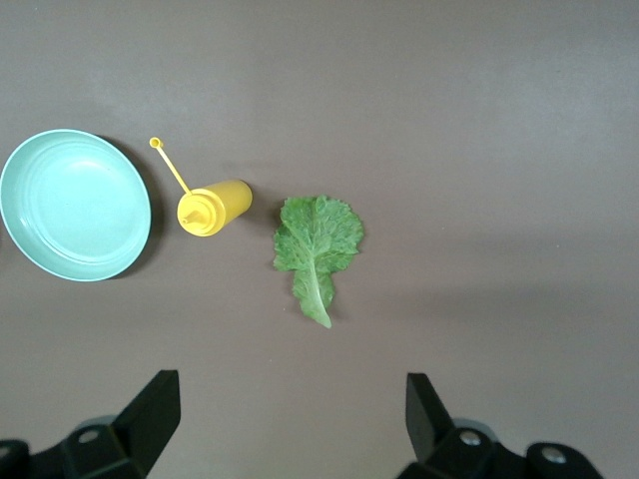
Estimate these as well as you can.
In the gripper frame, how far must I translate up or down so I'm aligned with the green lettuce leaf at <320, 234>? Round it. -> 0.03 m up
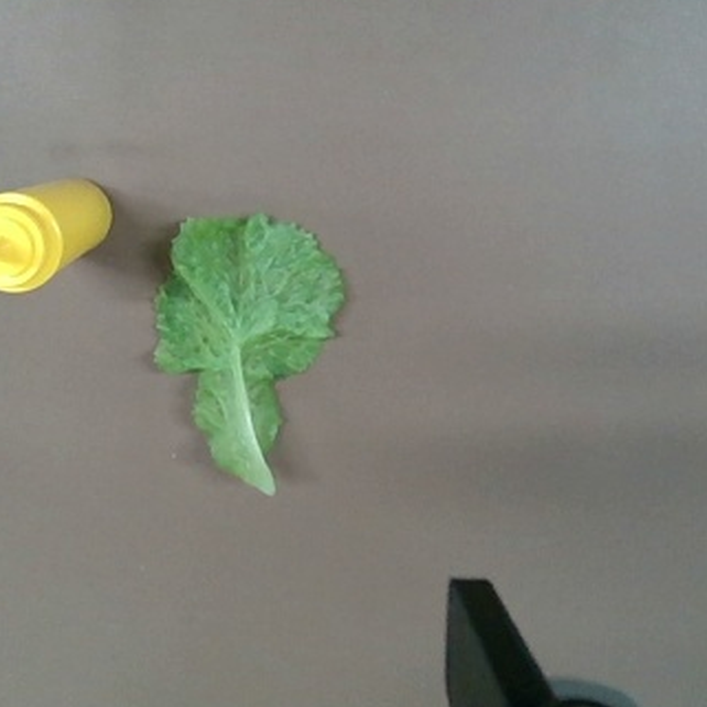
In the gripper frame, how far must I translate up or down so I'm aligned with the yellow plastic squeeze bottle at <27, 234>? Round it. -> 0.06 m up
